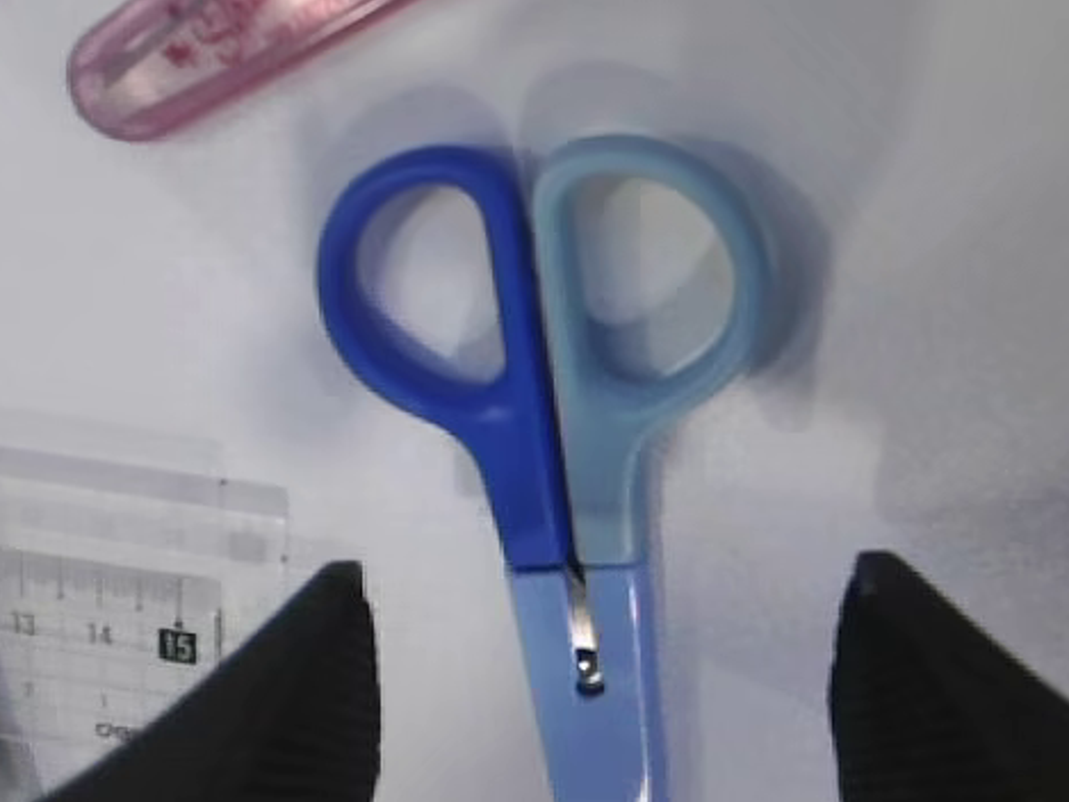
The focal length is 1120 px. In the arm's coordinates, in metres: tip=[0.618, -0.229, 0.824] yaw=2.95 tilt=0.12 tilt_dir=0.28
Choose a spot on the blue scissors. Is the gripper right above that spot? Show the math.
Blue scissors: at (561, 536)
Where the gripper would land: (611, 485)
Offset right in the image: about -0.007 m
Offset up in the image: about -0.008 m
Image right, in the arm's axes = (cos(yaw), sin(yaw)) = (cos(2.95), sin(2.95)) = (-0.982, 0.190)
Image up, in the arm's axes = (-sin(yaw), cos(yaw)) = (-0.190, -0.982)
Move = offset right * image right + offset up * image up = -0.007 * (-0.982, 0.190) + (-0.008) * (-0.190, -0.982) = (0.008, 0.007) m
Goal = tip + move = (0.618, -0.229) + (0.008, 0.007) = (0.626, -0.222) m
Length of the move = sqrt(0.008^2 + 0.007^2) = 0.011 m
Lined up (within 0.02 m)? 0.011 < 0.02, so yes
